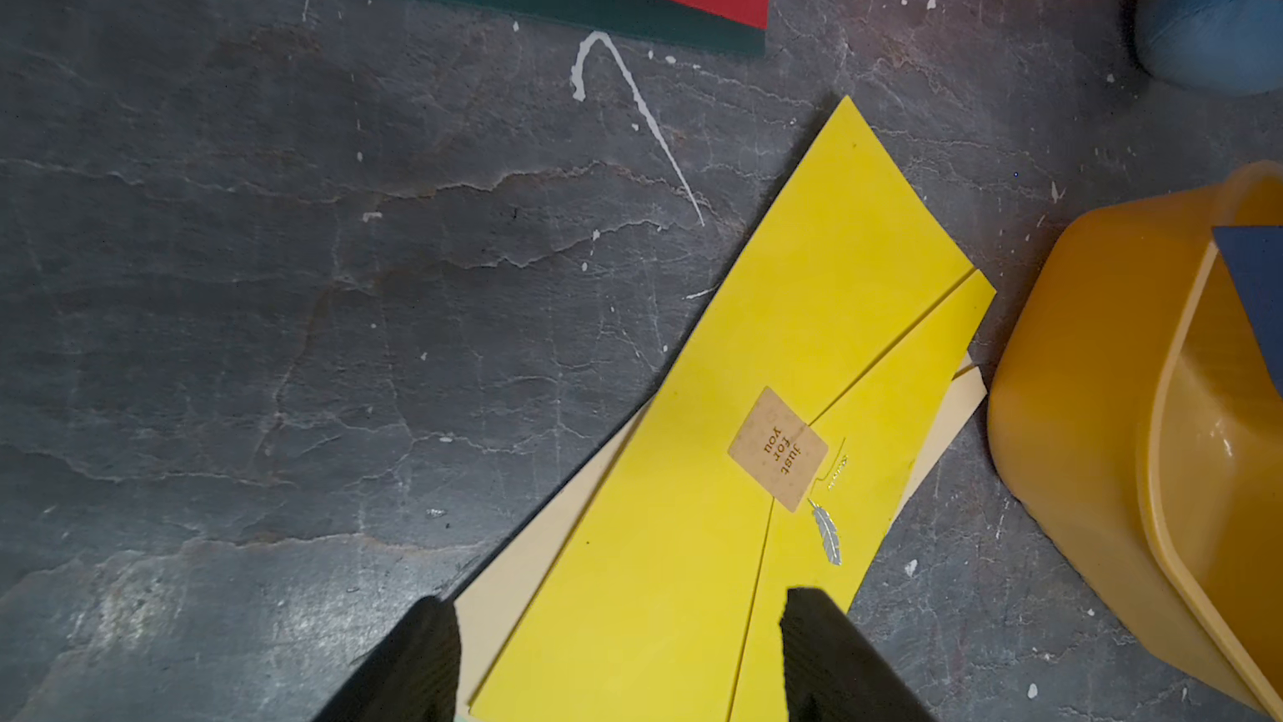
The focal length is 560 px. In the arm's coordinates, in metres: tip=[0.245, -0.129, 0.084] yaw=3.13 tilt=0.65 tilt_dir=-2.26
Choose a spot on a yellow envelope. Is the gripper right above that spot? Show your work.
Yellow envelope: at (732, 459)
Where the gripper would land: (510, 507)
Gap right in the image ≈ 0.076 m
Gap up in the image ≈ 0.006 m
Image right, in the arm's axes = (cos(yaw), sin(yaw)) = (cos(3.13), sin(3.13)) = (-1.000, 0.012)
Image up, in the arm's axes = (-sin(yaw), cos(yaw)) = (-0.012, -1.000)
Move = gap right * image right + gap up * image up = 0.076 * (-1.000, 0.012) + 0.006 * (-0.012, -1.000) = (-0.076, -0.005) m
Target = tip + move = (0.245, -0.129) + (-0.076, -0.005) = (0.169, -0.134) m
Length of the move = sqrt((-0.076)^2 + (-0.005)^2) = 0.076 m
Lined up (within 0.02 m)? 0.076 >= 0.02, so no
